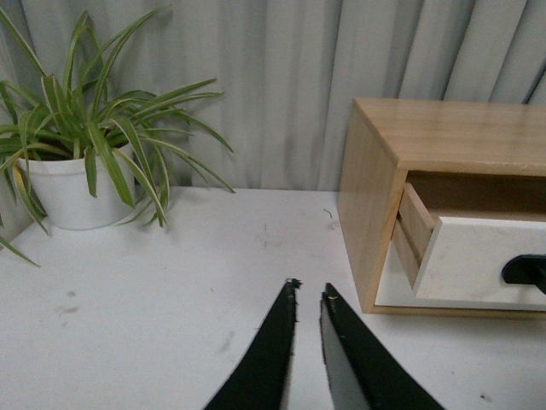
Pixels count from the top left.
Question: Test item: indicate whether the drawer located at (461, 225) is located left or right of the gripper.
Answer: Right, I think.

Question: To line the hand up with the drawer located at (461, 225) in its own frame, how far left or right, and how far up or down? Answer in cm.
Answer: It's 13.0 cm to the right and 6.4 cm down in the gripper's frame.

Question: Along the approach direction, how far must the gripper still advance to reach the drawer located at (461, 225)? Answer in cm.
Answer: 13.1 cm along the approach axis.

